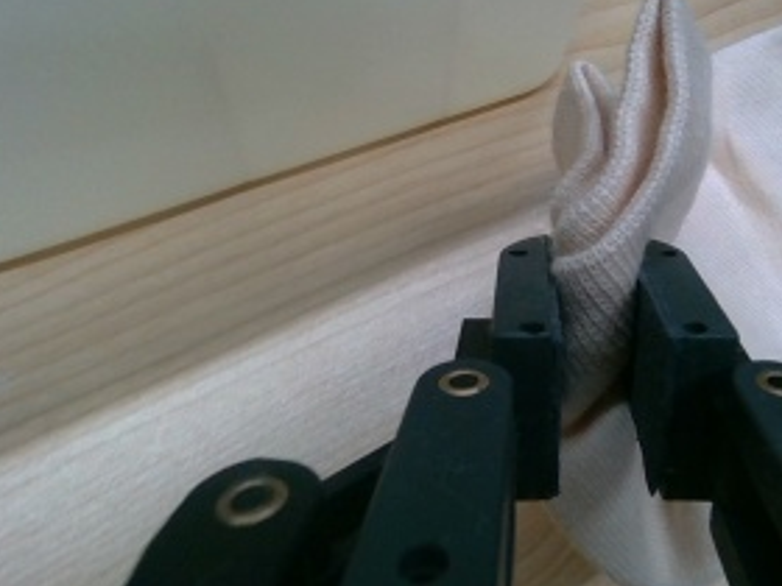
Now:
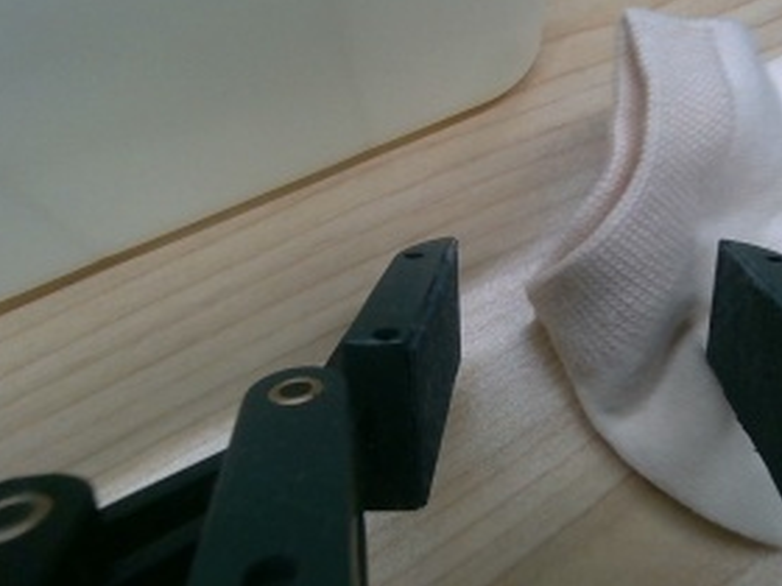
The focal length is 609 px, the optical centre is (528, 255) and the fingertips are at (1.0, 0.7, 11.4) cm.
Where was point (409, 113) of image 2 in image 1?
[474, 93]
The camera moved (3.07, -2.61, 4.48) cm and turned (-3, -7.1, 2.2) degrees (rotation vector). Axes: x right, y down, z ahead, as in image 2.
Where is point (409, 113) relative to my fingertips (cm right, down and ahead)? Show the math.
In image 1: (474, 93)
Lens distortion: small
Corrected for the turn = (474, 93) rotated by (3, 7.1, -2.2) degrees = (543, 60)
Parallax in x = 543 - 409 = 134 px
Pixels from centre = 543 - 528 = 15 px
Depth = (focal length · move right - pixels from centre · move ahead) / parallax = (609 · 3.07 - 15 · 4.48) / 134 = (1869.63 - 67.2) / 134 = 1802.43 / 134 = 13.5 cm
Right of the camera = (x - centre x) · depth / focal length = (409 - 528) · 13.5 / 609 = -2.6 cm
Down from the camera = (y - centre y) · depth / focal length = (113 - 255) · 13.5 / 609 = -3.1 cm
Offset = (right, down, depth) - fingertips = (-2.6, -3.1, 13.5) - (1.0, 0.7, 11.4) = (-3.6, -3.8, 2.1) cm
Would closing now pinch that exact spot? no
